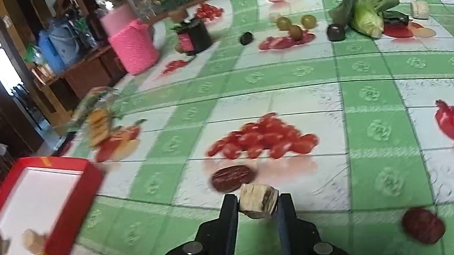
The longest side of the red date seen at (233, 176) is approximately 1.5 in.
